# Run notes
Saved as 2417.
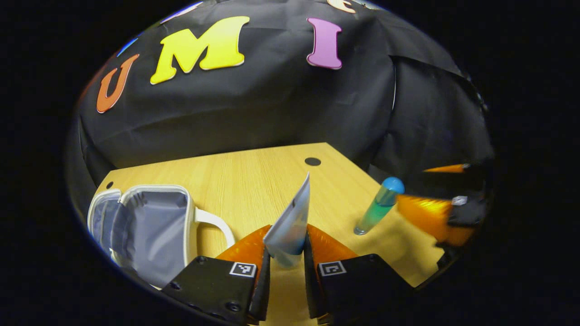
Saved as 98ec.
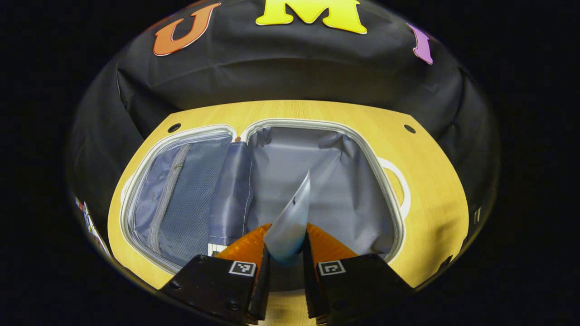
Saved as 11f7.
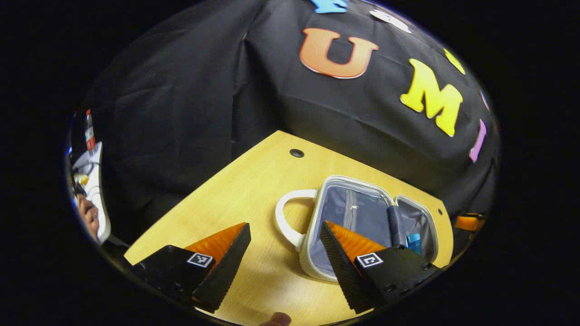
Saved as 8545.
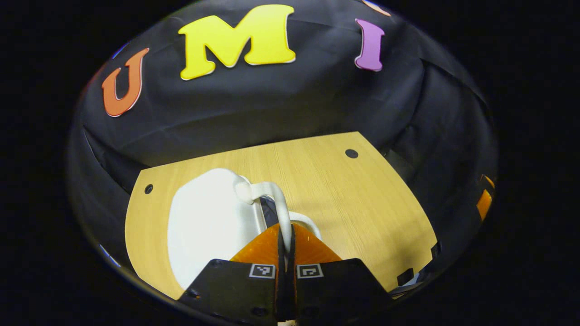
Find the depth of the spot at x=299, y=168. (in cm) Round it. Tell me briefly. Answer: 46 centimetres from the camera.
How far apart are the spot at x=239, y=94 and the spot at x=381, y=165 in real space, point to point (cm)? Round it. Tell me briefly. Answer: I'd say 57 centimetres.
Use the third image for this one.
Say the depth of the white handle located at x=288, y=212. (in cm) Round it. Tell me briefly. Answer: Approximately 26 centimetres.
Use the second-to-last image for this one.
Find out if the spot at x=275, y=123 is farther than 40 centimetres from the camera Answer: yes
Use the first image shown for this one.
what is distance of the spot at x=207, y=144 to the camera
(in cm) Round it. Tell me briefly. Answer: Looks like 44 centimetres.
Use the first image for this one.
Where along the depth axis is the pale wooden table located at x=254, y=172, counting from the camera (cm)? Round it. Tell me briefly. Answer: 39 centimetres or so.
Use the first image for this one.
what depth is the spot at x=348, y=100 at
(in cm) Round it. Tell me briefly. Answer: 48 centimetres.
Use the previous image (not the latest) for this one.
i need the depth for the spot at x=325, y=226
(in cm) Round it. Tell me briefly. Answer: It's 13 centimetres away.
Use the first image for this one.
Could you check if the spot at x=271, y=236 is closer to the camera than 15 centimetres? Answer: yes
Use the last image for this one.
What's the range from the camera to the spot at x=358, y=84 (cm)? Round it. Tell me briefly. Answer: It's 41 centimetres away.
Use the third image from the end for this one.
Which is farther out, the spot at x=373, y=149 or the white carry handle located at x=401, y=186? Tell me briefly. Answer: The spot at x=373, y=149 is further away.
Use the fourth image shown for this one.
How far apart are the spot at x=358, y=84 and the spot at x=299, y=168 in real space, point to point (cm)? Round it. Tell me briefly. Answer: ~42 centimetres
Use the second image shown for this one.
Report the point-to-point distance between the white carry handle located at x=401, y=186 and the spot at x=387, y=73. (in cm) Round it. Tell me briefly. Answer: ~44 centimetres
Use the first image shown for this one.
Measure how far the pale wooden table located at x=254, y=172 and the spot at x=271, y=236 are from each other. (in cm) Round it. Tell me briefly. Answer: ~31 centimetres
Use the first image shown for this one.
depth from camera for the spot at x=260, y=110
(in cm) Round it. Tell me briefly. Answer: Roughly 43 centimetres from the viewpoint.
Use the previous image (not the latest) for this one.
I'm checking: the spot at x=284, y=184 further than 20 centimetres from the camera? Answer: yes
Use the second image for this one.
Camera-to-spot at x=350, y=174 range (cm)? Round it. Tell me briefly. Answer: Maybe 23 centimetres.
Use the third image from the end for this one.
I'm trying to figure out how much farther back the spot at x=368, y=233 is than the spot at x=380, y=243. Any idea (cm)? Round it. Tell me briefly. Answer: 2 centimetres, approximately.
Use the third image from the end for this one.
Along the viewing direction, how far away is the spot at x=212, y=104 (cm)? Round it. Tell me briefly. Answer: Approximately 44 centimetres.
